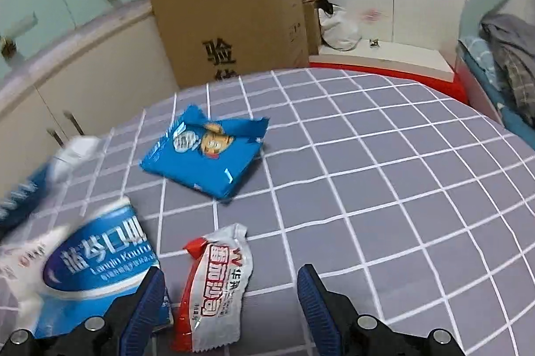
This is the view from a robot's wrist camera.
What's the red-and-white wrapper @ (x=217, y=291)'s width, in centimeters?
About 3.1 cm.
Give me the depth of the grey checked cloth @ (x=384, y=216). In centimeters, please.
Close to 14.2 cm.
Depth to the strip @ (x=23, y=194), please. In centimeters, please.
Maybe 22.5 cm.
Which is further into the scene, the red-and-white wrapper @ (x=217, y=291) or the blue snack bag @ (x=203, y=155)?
The blue snack bag, it's more distant.
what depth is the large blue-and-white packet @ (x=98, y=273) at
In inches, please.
I'd estimate 5.9 in.
